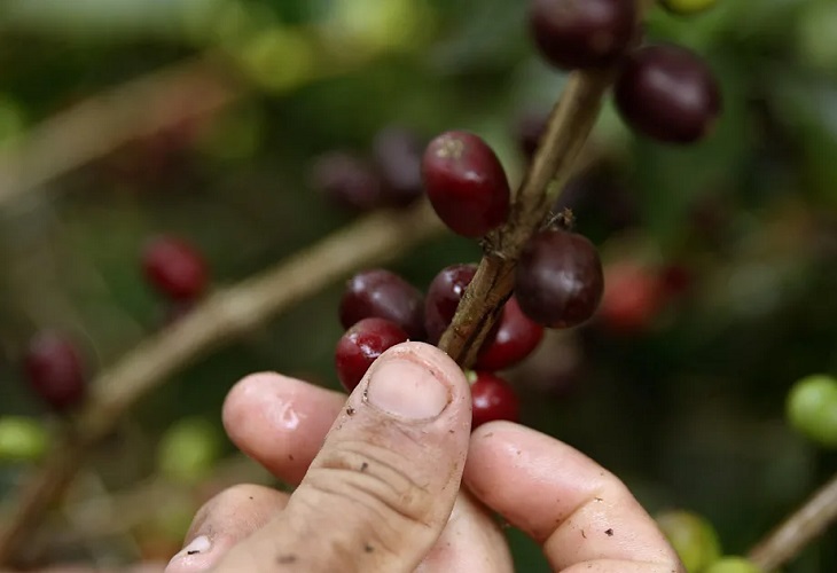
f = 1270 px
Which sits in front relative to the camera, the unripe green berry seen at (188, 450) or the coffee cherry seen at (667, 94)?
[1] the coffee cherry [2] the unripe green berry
[1] the coffee cherry
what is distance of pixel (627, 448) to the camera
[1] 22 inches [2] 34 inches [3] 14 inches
[3] 14 inches
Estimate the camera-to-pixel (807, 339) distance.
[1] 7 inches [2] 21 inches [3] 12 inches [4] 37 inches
[3] 12 inches
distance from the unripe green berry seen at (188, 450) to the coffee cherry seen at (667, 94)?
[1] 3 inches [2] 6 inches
[2] 6 inches
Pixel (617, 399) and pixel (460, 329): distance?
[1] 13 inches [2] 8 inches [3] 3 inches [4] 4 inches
[2] 8 inches
